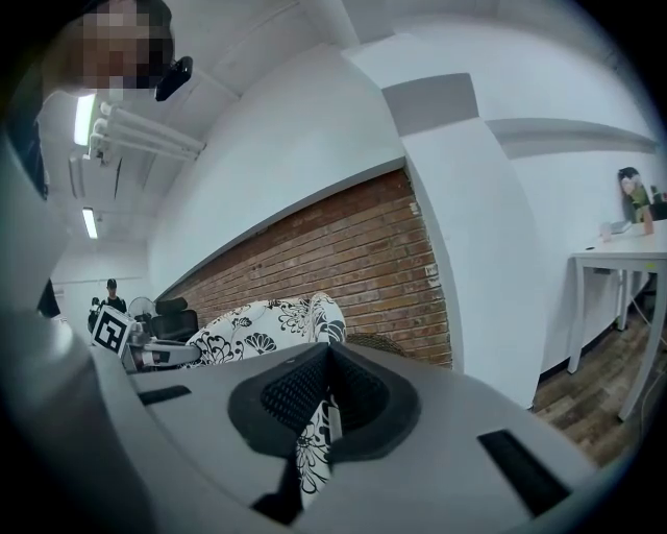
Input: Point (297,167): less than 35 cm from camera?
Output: No.
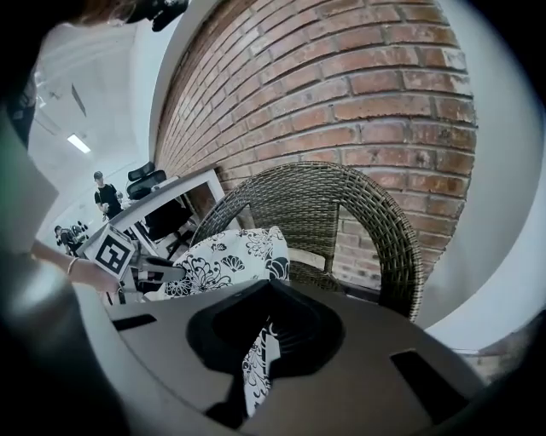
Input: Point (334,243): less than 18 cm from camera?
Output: No.
